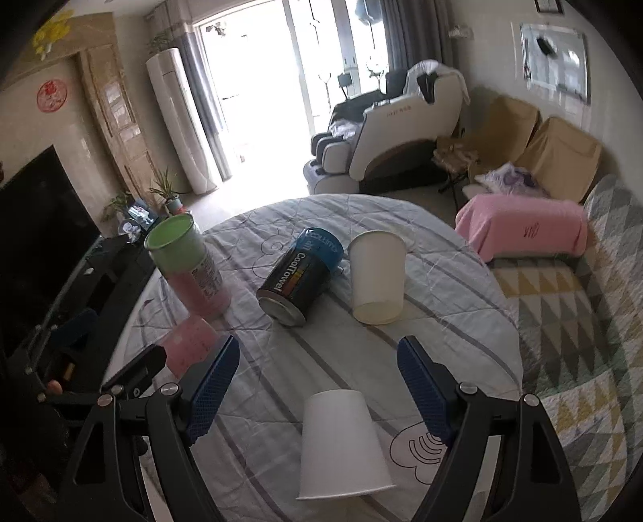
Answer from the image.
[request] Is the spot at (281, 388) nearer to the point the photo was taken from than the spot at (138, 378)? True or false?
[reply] false
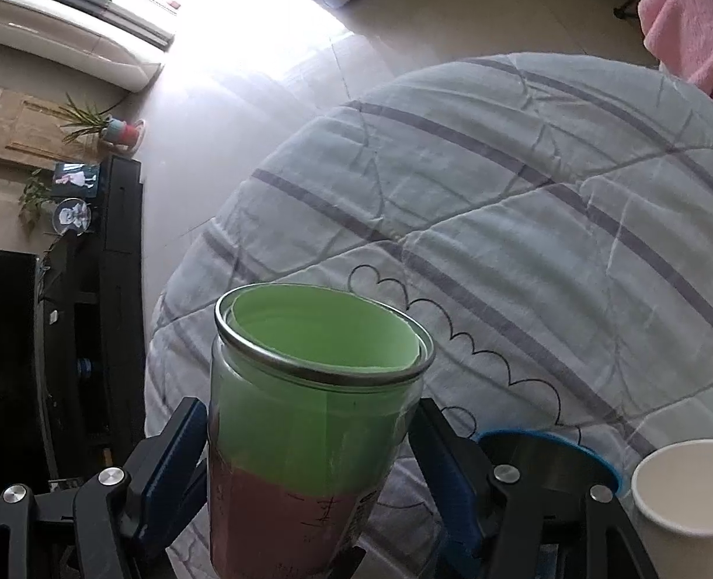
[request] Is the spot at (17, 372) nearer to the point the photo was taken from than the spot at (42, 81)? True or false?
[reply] true
